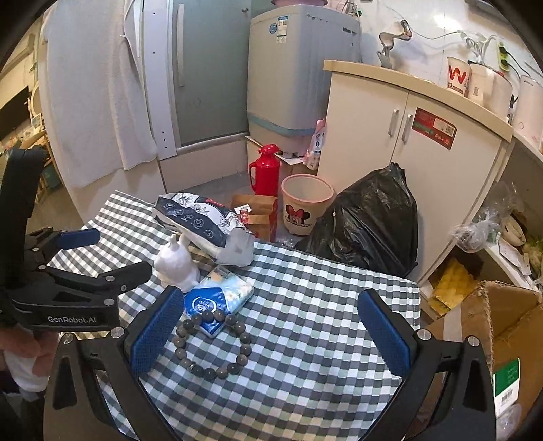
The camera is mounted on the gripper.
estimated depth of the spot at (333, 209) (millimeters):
750
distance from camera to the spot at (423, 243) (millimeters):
610
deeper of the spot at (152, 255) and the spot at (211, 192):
spot at (211, 192)
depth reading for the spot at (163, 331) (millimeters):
81
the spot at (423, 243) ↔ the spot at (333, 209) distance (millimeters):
368
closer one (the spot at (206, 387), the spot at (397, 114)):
spot at (206, 387)
